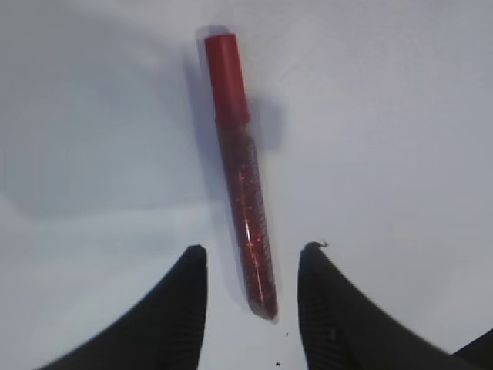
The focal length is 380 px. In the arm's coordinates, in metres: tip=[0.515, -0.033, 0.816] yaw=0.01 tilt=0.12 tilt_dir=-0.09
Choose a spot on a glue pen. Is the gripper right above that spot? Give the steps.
Glue pen: at (243, 200)
Going straight down, the gripper lands at: (240, 211)
Gap right in the picture ≈ 0.001 m
Gap up in the picture ≈ 0.005 m
Picture right, in the arm's axes = (cos(yaw), sin(yaw)) = (cos(0.01), sin(0.01)) = (1.000, 0.010)
Picture up, in the arm's axes = (-sin(yaw), cos(yaw)) = (-0.010, 1.000)
Move = gap right * picture right + gap up * picture up = 0.001 * (1.000, 0.010) + 0.005 * (-0.010, 1.000) = (0.001, 0.005) m
New position = tip + move = (0.515, -0.033) + (0.001, 0.005) = (0.516, -0.028) m
Length of the move = sqrt(0.001^2 + 0.005^2) = 0.005 m
Lined up (within 0.02 m)? 0.005 < 0.02, so yes
